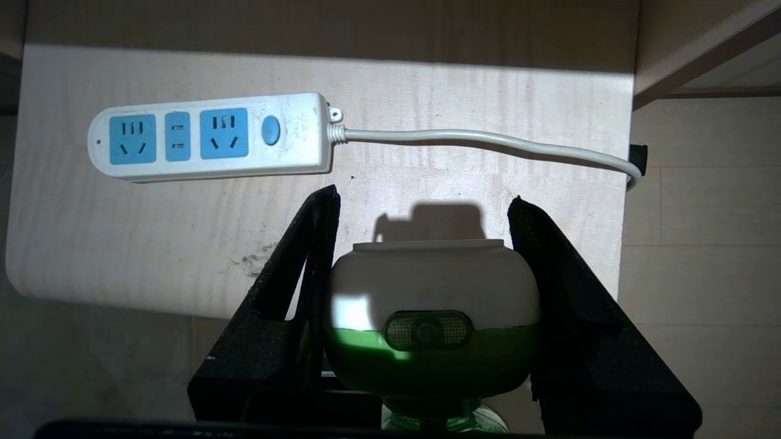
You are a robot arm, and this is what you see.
**What distance is the round blue button located at (269, 130) from the camera at? (in millimetres)**
About 271 mm

**Would you say the power strip located at (242, 136) is wider than 27 mm?**
Yes

**How long is the power strip located at (242, 136) in actual size? (in millimetres)**
About 172 mm

**Can you tell how far the power strip located at (242, 136) is from the camera? (in millimetres)**
About 273 mm

